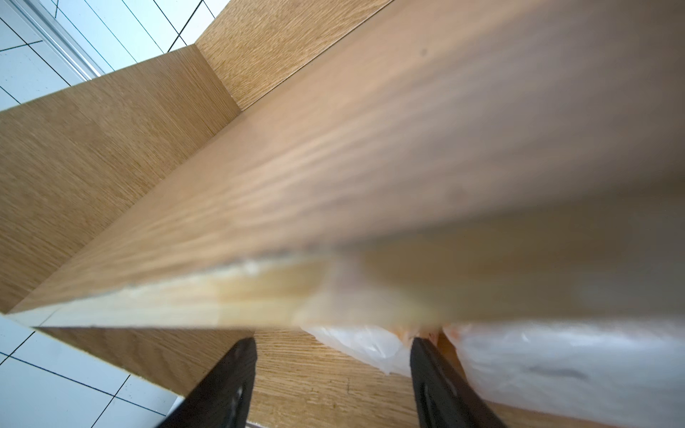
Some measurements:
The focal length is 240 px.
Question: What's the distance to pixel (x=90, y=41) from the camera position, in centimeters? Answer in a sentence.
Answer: That's 45.5 cm.

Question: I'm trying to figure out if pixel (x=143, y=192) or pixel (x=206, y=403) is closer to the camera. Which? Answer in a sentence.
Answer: It looks like pixel (x=206, y=403) is nearer.

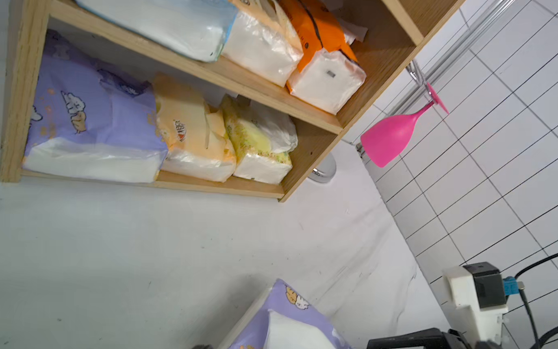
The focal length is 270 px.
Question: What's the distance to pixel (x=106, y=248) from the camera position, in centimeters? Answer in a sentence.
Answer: That's 29.8 cm.

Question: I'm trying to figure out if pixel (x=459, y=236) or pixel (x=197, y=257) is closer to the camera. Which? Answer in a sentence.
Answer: It looks like pixel (x=197, y=257) is nearer.

